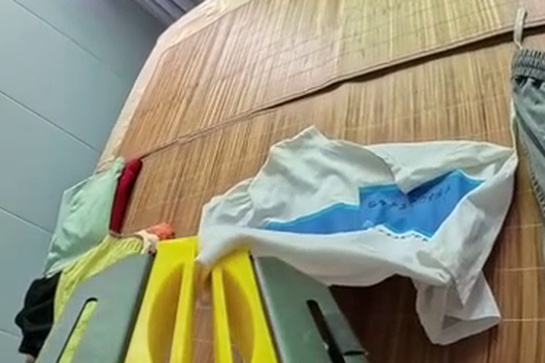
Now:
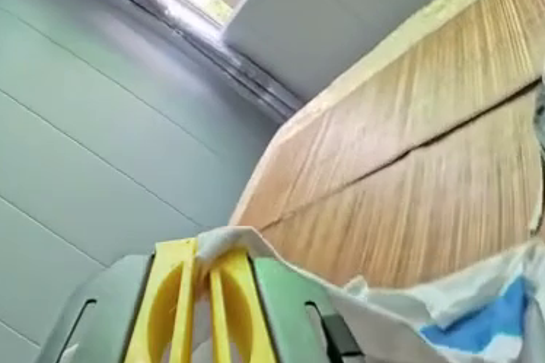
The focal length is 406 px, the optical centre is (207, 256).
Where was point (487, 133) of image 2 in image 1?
[440, 80]
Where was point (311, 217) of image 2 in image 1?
[214, 145]
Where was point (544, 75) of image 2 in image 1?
[515, 31]
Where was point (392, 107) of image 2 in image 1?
[312, 25]
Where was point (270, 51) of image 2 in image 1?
out of view
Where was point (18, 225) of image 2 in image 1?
out of view
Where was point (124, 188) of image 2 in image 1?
out of view
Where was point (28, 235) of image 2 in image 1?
out of view
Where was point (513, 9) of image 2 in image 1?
out of view
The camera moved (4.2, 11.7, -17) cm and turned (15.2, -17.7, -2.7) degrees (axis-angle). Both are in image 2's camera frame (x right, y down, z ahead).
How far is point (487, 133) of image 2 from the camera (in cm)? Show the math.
Match in image 1: (440, 80)
Lens distortion: too large to triangulate
Estimated depth: about 69.3 cm
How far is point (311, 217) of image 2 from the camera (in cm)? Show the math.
Match in image 1: (214, 145)
Lens distortion: small
With the camera's turn undone = (214, 145) rotated by (-15.2, 17.7, 2.7) degrees = (345, 257)
Parallax in y = 257 - 217 = 40 px
Pixels from centre = 257 - 256 = 1 px
Depth = (focal length * move down - pixels from centre * move ahead) / parallax = (406 * 11.7 - 1 * (-17)) / 40 = (4750.2 - (-17)) / 40 = 4767.2 / 40 = 119.2 cm
